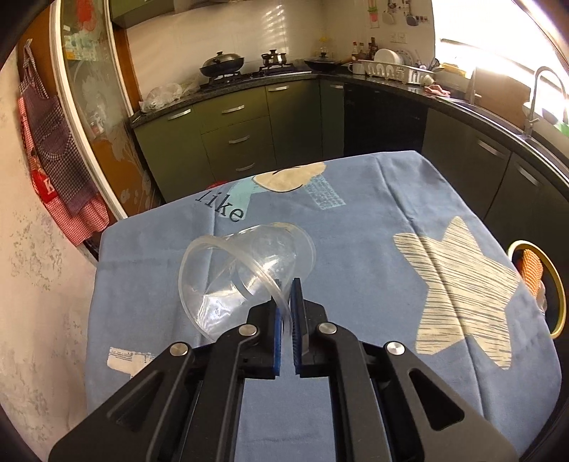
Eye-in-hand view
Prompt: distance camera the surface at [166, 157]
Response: 47.9 inches

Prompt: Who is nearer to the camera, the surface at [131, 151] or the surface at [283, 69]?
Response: the surface at [131, 151]

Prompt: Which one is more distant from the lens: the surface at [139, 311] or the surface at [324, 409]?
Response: the surface at [139, 311]

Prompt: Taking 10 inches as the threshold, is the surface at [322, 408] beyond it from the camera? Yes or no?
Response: no

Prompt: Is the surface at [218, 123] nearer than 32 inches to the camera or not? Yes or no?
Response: no

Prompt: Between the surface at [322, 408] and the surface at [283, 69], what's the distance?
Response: 69.3 inches

